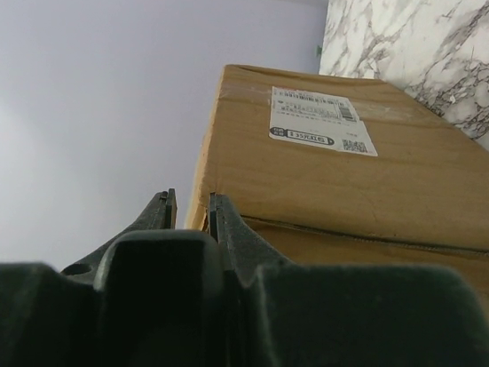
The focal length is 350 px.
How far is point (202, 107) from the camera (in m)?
0.83
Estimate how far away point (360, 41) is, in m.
0.55
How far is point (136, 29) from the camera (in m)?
0.83
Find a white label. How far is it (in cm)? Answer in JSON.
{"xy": [311, 118], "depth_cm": 31.6}
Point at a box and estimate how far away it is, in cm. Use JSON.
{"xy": [407, 184], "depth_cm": 23.7}
